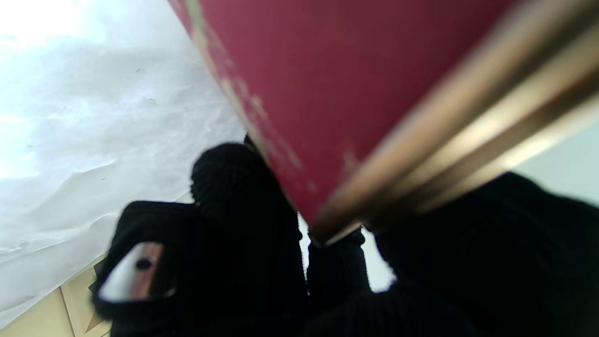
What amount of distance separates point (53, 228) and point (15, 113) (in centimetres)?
15.3

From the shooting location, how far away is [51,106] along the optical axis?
16.6 cm

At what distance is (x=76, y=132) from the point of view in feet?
0.632

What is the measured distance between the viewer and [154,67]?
0.189 metres

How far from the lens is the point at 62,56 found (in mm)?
146

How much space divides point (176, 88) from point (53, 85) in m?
0.081

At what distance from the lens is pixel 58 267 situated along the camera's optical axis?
31.4 cm

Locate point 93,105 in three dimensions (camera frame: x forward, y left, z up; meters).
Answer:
(0.184, 0.142, 0.048)

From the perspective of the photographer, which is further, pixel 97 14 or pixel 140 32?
pixel 140 32

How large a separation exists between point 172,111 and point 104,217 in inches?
6.42

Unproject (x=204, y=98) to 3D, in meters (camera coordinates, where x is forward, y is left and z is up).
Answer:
(0.245, 0.081, 0.069)

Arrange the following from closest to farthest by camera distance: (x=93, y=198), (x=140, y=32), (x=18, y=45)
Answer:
(x=18, y=45) → (x=140, y=32) → (x=93, y=198)

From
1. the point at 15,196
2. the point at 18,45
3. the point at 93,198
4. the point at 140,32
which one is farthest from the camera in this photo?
the point at 93,198

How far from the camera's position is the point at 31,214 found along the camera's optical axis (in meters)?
0.224

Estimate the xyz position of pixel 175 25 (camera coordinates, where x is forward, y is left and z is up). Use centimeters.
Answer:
(17.3, 7.8, 10.0)

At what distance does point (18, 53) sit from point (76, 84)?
0.034 meters

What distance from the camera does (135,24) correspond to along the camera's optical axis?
0.156 meters

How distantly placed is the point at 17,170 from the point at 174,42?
149 mm

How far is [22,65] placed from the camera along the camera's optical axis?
0.449 ft

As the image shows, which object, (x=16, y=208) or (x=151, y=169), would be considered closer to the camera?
(x=16, y=208)

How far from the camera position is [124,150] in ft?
0.773

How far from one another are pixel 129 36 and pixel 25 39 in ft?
0.165

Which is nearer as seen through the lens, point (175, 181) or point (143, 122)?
point (143, 122)
